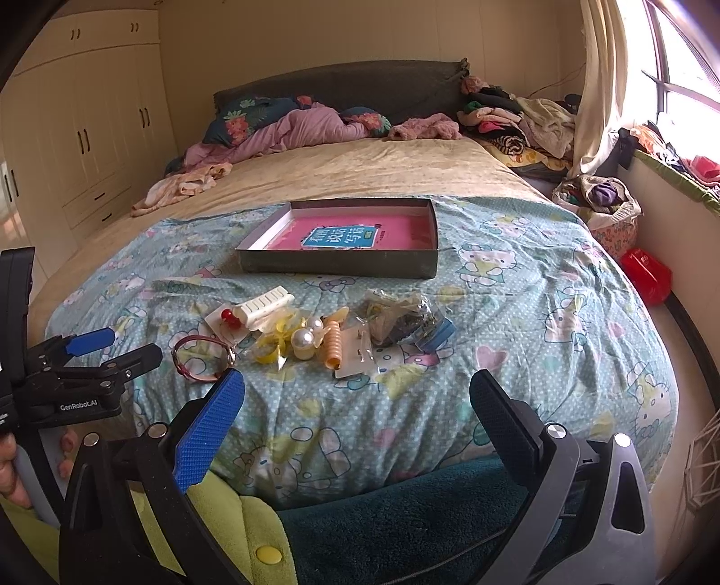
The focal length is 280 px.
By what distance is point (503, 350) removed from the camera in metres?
0.253

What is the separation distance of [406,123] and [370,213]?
1243mm

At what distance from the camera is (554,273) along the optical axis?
0.340 metres

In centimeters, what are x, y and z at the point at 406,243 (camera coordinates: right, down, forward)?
(7.7, -8.1, 42.8)

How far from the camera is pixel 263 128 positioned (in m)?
1.364

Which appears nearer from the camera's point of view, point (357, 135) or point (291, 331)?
point (291, 331)

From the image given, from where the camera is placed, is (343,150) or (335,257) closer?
(335,257)

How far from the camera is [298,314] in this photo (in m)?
0.329

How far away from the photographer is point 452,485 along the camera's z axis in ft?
0.520

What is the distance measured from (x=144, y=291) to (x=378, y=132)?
1522 millimetres

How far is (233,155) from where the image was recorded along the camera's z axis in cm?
137.4

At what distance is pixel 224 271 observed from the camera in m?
0.430

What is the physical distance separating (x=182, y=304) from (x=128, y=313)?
132 mm

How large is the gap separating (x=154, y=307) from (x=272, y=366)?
10.51 inches

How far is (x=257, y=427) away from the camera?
0.233m

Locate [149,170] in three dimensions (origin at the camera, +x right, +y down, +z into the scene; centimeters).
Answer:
(-201.9, -121.1, 191.0)

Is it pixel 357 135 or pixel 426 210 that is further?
pixel 357 135

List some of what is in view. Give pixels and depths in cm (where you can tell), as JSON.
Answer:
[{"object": "red-strap watch", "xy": [204, 358], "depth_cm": 28.9}, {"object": "white hair clip", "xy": [265, 308], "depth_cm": 29.9}, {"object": "basket", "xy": [603, 212]}, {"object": "red bag", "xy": [645, 275]}, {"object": "wardrobe", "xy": [90, 135]}, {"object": "card", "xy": [353, 355], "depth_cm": 27.6}]
